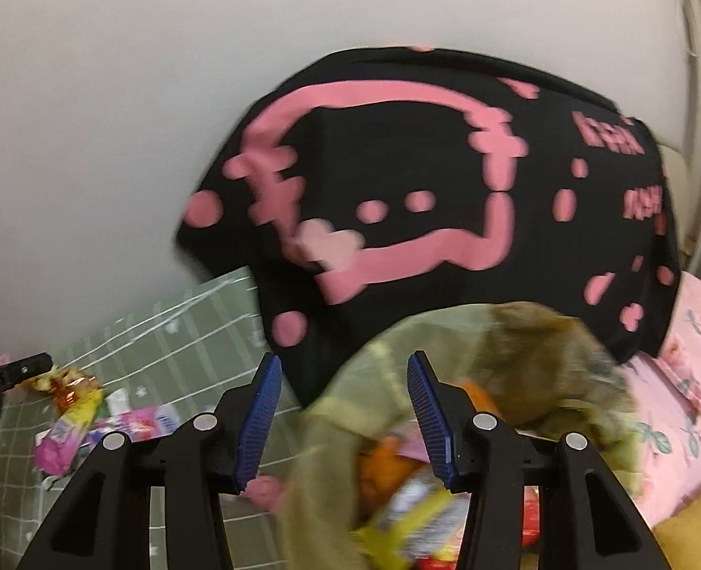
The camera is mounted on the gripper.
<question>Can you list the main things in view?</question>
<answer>gripper fingers, lined bin, colorful wrappers, black-and-pink fabric, checked cloth</answer>
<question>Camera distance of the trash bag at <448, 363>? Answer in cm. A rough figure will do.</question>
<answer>Its depth is about 22 cm.</answer>
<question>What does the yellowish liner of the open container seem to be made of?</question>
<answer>thin, translucent plastic</answer>
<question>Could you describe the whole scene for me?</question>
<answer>A two-fingered black and blue gripper is held over an open container with a yellowish liner and colorful packets inside. Behind it, a black fabric item with a pink cartoon-like design leans near a pale wall. More shiny wrappers lie to the left on a grey-green checked cloth, and pink floral fabric shows on the right.</answer>
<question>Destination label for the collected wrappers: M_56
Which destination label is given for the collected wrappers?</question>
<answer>M_56</answer>
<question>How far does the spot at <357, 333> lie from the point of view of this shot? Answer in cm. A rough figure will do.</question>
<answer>About 31 cm from the camera.</answer>
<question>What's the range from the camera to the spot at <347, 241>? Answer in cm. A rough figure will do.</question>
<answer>The depth is 28 cm.</answer>
